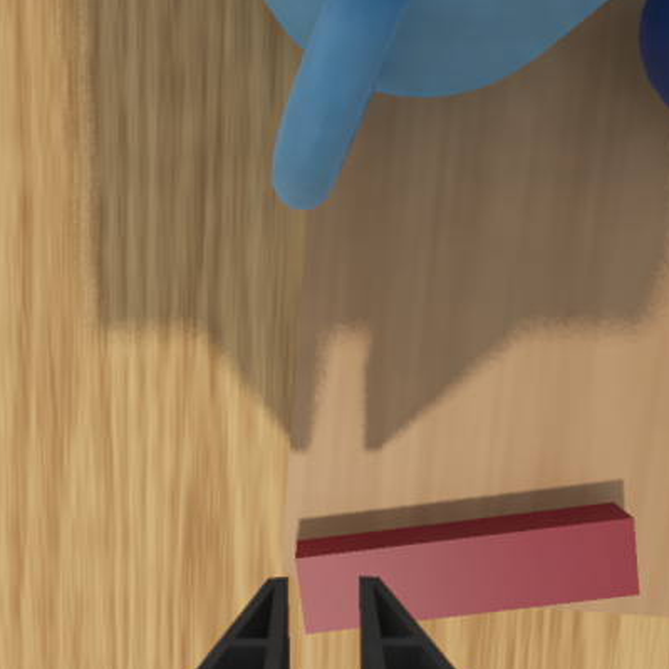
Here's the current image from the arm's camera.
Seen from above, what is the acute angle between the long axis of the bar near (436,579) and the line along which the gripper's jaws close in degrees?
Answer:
6°.
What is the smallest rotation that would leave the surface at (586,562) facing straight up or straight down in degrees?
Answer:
0°.
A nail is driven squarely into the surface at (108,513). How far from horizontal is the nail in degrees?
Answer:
90°.
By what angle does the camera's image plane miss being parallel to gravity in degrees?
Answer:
85°.
